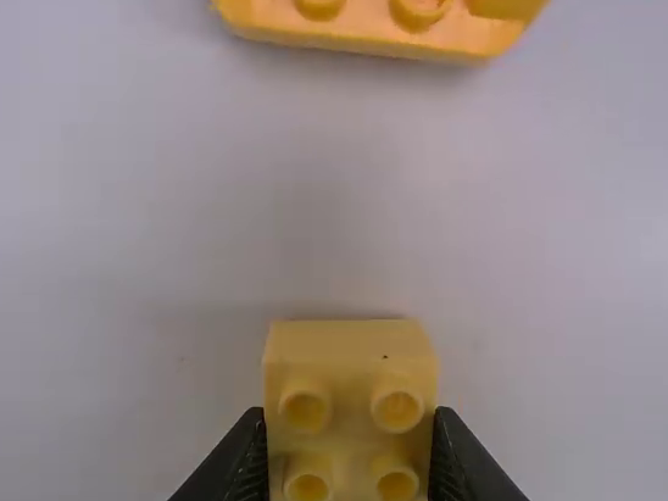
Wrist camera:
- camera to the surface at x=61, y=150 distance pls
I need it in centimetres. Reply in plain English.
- The estimated depth of the surface at x=61, y=150 from the camera is 9.7 cm.
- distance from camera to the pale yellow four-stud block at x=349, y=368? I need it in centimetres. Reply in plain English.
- The pale yellow four-stud block at x=349, y=368 has a depth from the camera of 8.2 cm.
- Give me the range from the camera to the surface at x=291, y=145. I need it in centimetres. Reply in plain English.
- The surface at x=291, y=145 appears at a camera distance of 9.8 cm.
